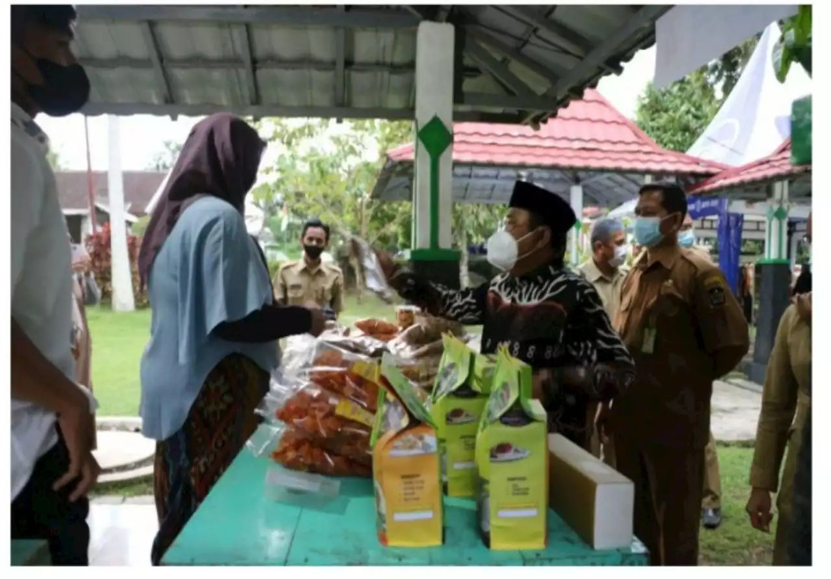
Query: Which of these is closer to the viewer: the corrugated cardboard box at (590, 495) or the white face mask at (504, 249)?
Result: the corrugated cardboard box
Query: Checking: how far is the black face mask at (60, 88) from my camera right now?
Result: around 5.6 ft
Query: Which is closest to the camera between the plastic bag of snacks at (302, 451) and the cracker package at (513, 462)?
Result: the cracker package
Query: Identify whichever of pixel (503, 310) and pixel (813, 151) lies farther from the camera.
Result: pixel (503, 310)
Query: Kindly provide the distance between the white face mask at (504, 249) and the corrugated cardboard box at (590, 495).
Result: around 3.3 ft
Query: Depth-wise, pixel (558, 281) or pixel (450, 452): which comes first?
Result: pixel (450, 452)
